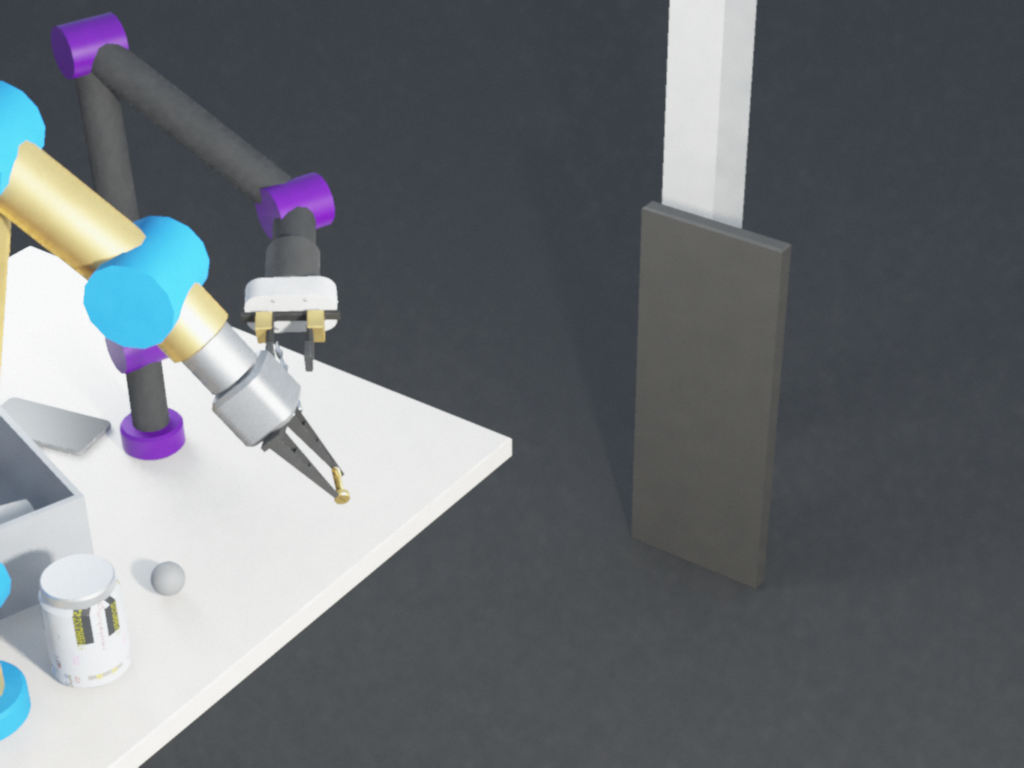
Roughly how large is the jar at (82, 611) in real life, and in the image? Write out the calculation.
Physical size ≈ 14.4 cm
Edge pixels: (73, 555), (95, 686)
Size in the image = √((95 - 73)² + (686 - 555)²) = 133 px
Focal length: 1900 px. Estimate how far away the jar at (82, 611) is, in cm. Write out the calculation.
Depth = focal length · physical size / size in the image = 1900 · 14.4 / 133 = 205.7 cm
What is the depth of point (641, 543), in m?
3.649
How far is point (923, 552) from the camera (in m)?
3.617
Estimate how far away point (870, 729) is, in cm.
322.1
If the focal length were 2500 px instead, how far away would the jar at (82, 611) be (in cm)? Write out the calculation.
Depth = focal length · physical size / size in the image = 2500 · 14.4 / 133 = 270.7 cm
